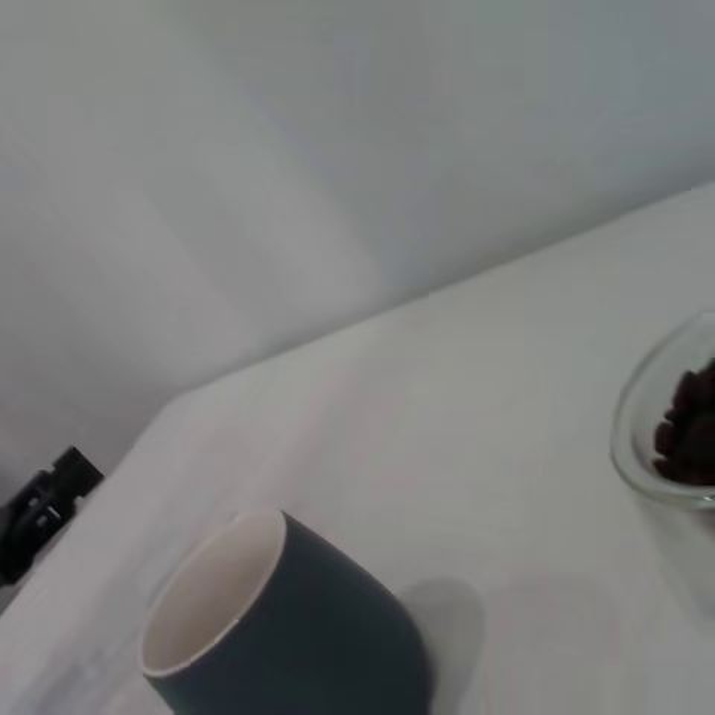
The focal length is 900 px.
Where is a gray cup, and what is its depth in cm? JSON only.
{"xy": [270, 624], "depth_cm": 31.0}
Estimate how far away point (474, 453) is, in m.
0.450
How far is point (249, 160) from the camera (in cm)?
65.4
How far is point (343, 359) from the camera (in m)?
0.684
